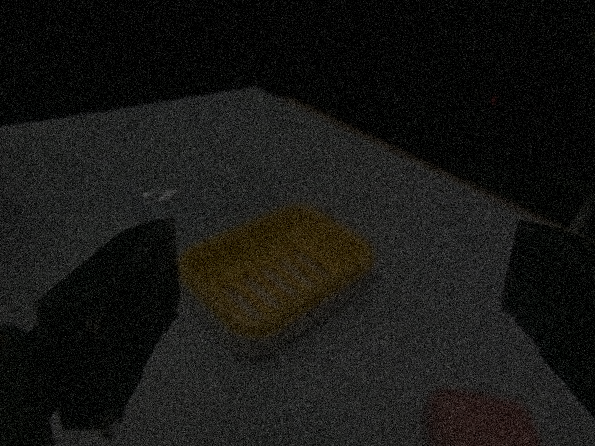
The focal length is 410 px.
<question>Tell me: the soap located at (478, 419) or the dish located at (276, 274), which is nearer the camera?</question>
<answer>The soap is in front.</answer>
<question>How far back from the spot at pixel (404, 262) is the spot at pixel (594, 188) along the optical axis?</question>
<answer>Something like 1150 millimeters.</answer>
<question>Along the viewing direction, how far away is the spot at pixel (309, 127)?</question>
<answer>That's 577 millimeters.</answer>
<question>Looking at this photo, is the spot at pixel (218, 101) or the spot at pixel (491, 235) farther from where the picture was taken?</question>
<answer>the spot at pixel (218, 101)</answer>
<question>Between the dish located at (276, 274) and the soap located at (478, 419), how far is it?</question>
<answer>Around 165 millimeters, point to point.</answer>
